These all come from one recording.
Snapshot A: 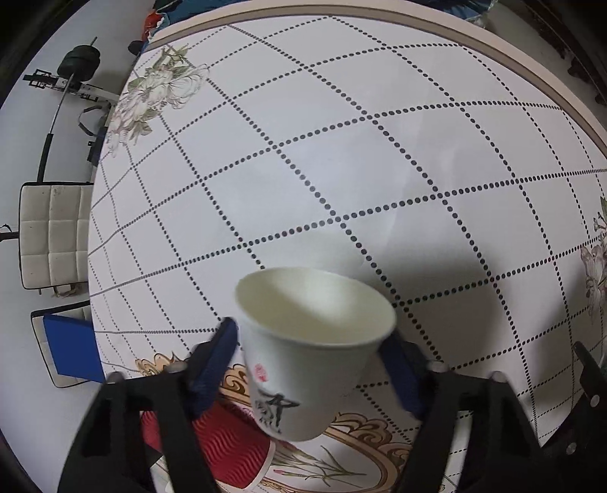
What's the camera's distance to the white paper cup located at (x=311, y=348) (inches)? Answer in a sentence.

The estimated depth of the white paper cup located at (x=311, y=348) from the camera is 2.7 inches.

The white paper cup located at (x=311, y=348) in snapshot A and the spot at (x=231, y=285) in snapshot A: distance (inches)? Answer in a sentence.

The white paper cup located at (x=311, y=348) in snapshot A and the spot at (x=231, y=285) in snapshot A sit about 4.2 inches from each other.

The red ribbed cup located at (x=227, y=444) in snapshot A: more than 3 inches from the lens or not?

Yep.

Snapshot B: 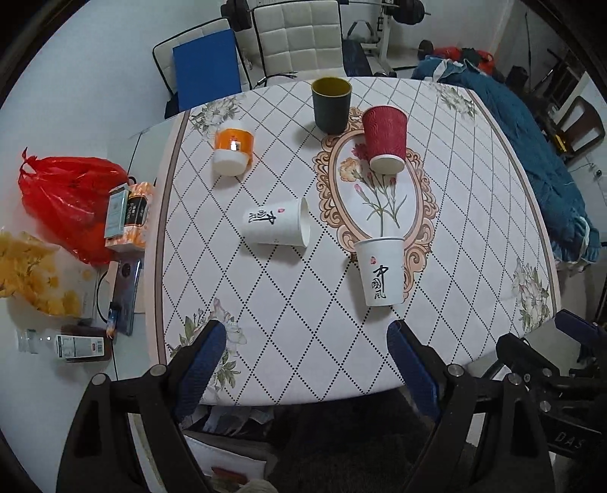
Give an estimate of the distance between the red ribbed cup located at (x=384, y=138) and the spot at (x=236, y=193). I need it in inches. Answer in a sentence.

distance from the red ribbed cup located at (x=384, y=138) to the spot at (x=236, y=193) is roughly 10.7 inches

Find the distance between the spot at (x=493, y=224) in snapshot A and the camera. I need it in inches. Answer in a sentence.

The z-distance from the camera to the spot at (x=493, y=224) in snapshot A is 4.3 inches.

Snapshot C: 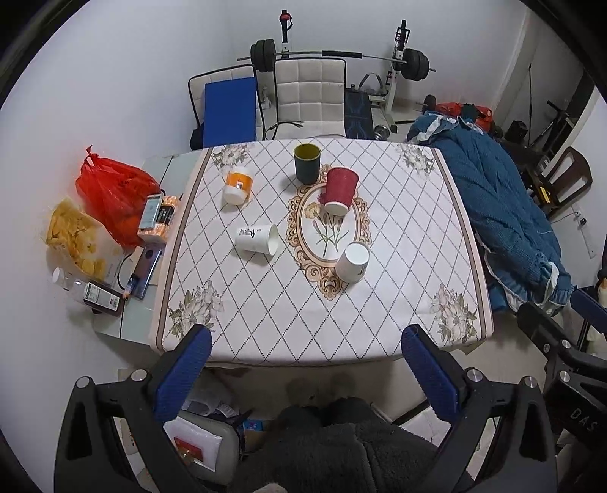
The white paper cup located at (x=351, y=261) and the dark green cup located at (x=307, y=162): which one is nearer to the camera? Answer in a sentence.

The white paper cup located at (x=351, y=261) and the dark green cup located at (x=307, y=162) differ in depth, and the closer of them is the white paper cup.

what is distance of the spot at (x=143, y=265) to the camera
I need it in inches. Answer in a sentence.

From the viewpoint of this photo, the spot at (x=143, y=265) is 21.5 inches away.

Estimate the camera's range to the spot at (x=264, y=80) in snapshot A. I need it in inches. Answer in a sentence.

Measured from the camera, the spot at (x=264, y=80) in snapshot A is 5.4 inches away.

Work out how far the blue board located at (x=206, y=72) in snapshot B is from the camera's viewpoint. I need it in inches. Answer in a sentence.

The camera is separated from the blue board located at (x=206, y=72) in snapshot B by 27.3 inches.

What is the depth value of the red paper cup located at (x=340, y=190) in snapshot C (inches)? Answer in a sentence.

The red paper cup located at (x=340, y=190) in snapshot C lies at roughly 21.9 inches from the camera.

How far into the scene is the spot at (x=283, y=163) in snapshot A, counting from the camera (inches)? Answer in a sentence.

The estimated depth of the spot at (x=283, y=163) in snapshot A from the camera is 5.5 inches.

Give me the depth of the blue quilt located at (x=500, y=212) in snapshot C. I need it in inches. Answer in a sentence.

The camera sees the blue quilt located at (x=500, y=212) in snapshot C at a depth of 38.2 inches.

